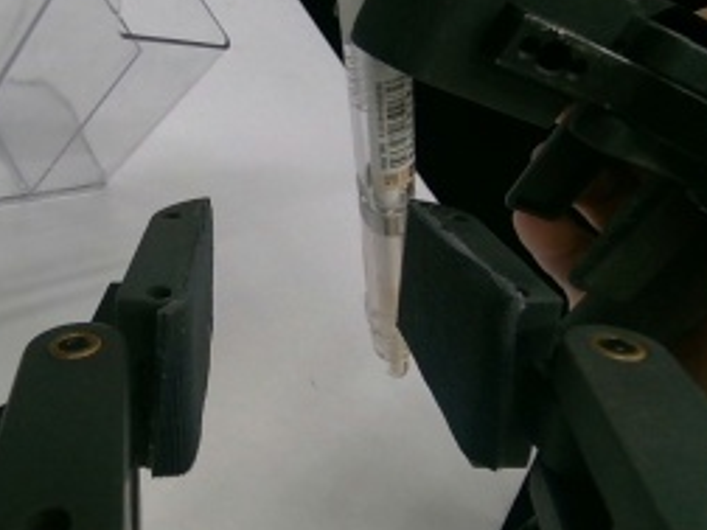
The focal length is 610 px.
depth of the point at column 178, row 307 Approximately 7.8 centimeters.
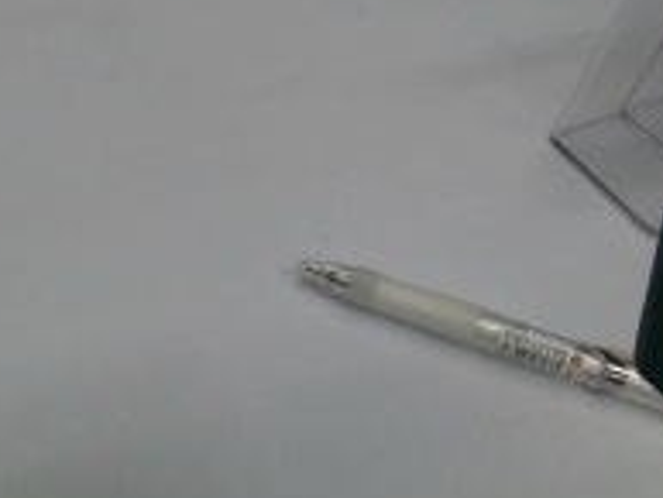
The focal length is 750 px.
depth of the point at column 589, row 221 Approximately 27.5 centimeters.
